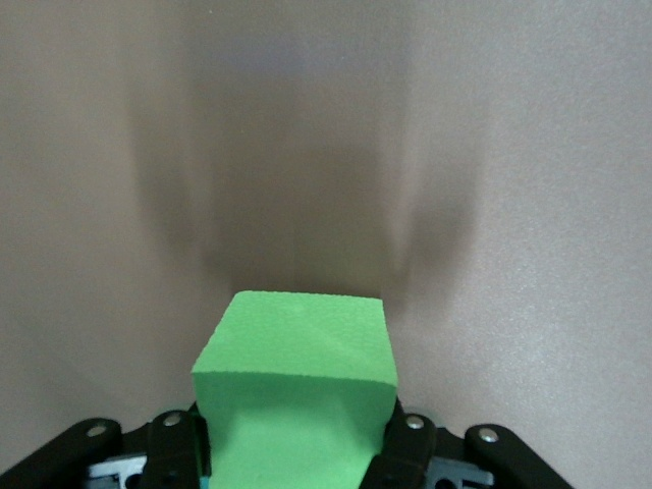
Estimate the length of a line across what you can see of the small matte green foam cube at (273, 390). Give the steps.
Real span ~ 5.7 cm
Opposite edges: (196, 390), (395, 390)
Apparent span = 395 - 196 = 199 px
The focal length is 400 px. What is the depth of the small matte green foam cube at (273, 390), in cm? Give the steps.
Depth = focal length * real span / apparent span = 400 * 5.7 / 199 = 11.5 cm
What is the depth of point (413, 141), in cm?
14.8
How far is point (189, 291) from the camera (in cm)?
19.3
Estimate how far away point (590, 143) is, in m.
0.13
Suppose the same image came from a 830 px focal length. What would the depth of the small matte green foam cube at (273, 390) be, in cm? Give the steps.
Depth = focal length * real span / apparent span = 830 * 5.7 / 199 = 23.8 cm
